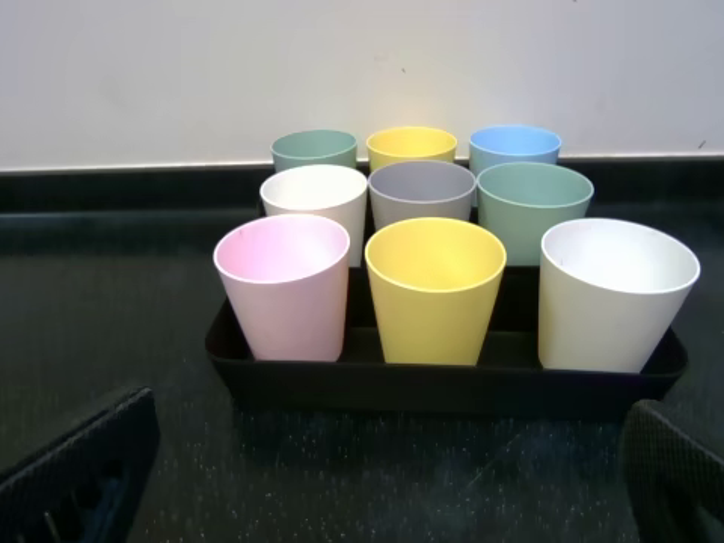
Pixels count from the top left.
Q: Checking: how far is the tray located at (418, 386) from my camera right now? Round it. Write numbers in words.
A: Ten inches.
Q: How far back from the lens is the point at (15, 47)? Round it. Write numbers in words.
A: Eighteen inches.
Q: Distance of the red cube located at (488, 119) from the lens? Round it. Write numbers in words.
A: Red cube not found.
